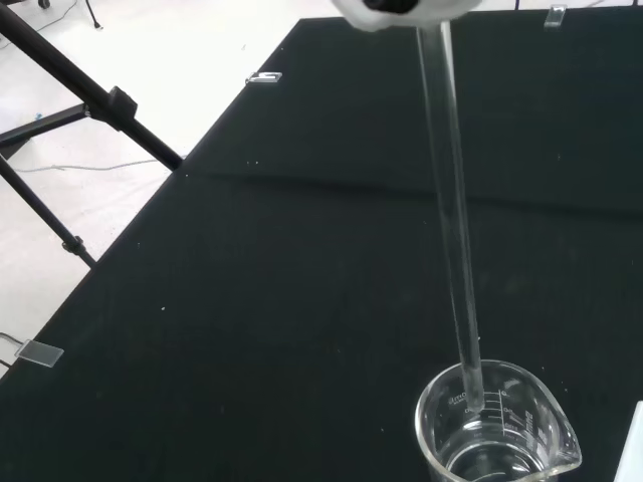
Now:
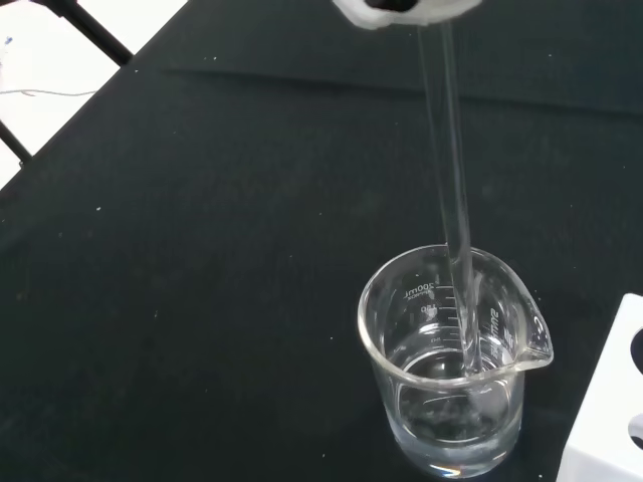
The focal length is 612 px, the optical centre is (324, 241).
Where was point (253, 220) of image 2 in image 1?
[303, 317]
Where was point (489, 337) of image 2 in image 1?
[525, 433]
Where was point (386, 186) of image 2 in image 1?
[420, 283]
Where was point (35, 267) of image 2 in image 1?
[110, 364]
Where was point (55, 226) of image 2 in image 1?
[125, 325]
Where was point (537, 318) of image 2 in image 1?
[566, 425]
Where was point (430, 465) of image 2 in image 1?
out of view
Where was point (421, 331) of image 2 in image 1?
[465, 428]
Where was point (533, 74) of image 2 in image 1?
[546, 177]
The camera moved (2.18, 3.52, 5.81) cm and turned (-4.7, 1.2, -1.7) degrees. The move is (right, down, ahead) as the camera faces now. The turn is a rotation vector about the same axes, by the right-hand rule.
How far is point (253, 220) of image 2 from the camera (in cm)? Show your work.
Match in image 1: (303, 317)
Lens distortion: small
With the camera's turn undone = (303, 317) rotated by (4.7, -1.2, 1.7) degrees = (289, 266)
Disparity in y = 266 − 220 = 46 px
Pixels from centre = 266 − 241 = 25 px
Depth = (focal length × move down − pixels from centre × move ahead) / disparity = (612 × 3.52 − 25 × 5.81) / 46 = (2154.24 − 145.25) / 46 = 2008.99 / 46 = 43.7 cm
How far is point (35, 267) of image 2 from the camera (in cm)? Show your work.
Match in image 1: (110, 364)
Lens distortion: small
With the camera's turn undone = (110, 364) rotated by (4.7, -1.2, 1.7) degrees = (95, 307)
Disparity in x = 95 − 35 = 60 px
Pixels from centre = 95 − 324 = -229 px
Depth = (focal length × move right − pixels from centre × move ahead) / disparity = (612 × 2.18 − (-229) × 5.81) / 60 = (1334.16 − (-1330.49)) / 60 = 2664.65 / 60 = 44.4 cm
